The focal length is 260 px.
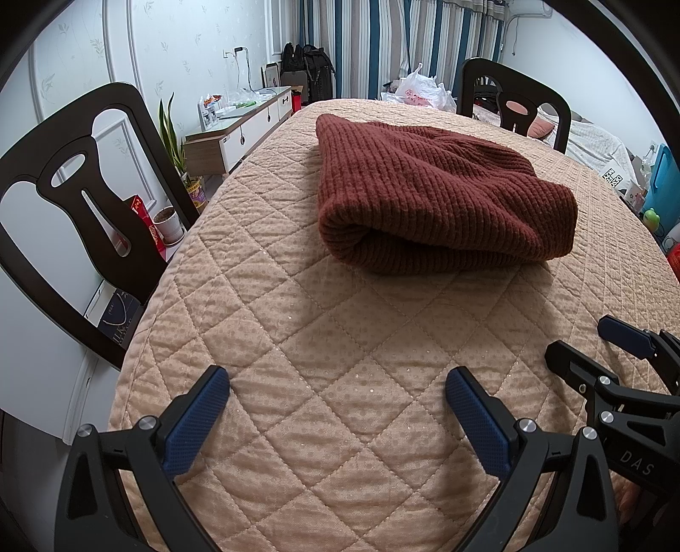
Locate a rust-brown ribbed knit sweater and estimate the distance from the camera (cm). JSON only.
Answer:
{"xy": [433, 199], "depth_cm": 11.0}

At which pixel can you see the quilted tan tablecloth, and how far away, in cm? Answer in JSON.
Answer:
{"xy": [340, 339], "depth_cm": 12.2}

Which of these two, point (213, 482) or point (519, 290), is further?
point (519, 290)

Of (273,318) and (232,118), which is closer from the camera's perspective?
(273,318)

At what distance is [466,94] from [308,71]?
128.88 inches

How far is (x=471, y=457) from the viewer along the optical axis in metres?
0.086

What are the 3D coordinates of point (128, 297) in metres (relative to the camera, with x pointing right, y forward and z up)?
(-0.909, 0.882, -0.022)

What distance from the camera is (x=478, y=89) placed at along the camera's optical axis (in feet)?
7.222

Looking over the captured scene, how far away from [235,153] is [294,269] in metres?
1.691

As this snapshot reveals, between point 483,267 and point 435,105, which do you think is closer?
point 483,267

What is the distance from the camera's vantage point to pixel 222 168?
1.370 metres

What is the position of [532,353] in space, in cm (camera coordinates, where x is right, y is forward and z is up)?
(11.1, 11.4, -3.5)

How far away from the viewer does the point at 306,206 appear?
0.185 meters

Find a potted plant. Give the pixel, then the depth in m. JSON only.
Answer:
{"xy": [171, 139], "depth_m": 1.036}

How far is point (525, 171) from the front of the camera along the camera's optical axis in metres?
0.134

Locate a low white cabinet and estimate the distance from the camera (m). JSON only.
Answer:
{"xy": [238, 131], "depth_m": 1.385}

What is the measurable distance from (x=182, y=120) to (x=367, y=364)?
1.795m

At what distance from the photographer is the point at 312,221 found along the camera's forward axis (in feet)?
0.572

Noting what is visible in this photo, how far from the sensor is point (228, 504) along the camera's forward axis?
7.4 centimetres

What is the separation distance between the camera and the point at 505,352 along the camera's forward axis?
0.116 metres

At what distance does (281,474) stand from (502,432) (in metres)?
0.084
